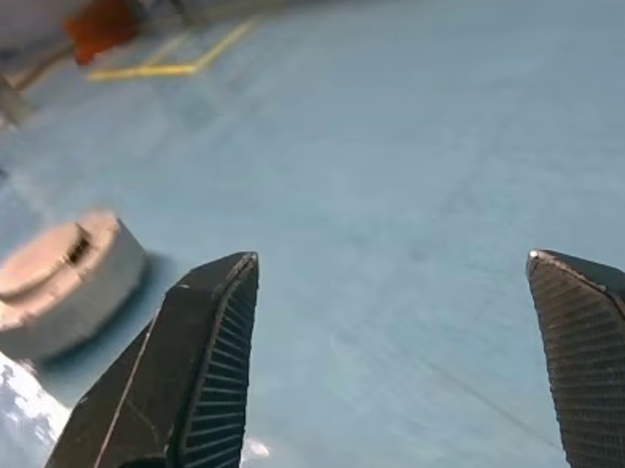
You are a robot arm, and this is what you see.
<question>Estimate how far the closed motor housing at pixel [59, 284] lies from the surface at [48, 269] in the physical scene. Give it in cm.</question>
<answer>1.0 cm.</answer>
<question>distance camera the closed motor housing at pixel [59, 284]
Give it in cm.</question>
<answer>32.4 cm.</answer>
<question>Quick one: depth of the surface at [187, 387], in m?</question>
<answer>0.069 m.</answer>
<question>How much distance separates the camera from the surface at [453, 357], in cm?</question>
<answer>23.4 cm.</answer>
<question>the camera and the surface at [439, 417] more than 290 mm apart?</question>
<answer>No.</answer>
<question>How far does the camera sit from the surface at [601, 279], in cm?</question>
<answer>8.4 cm.</answer>
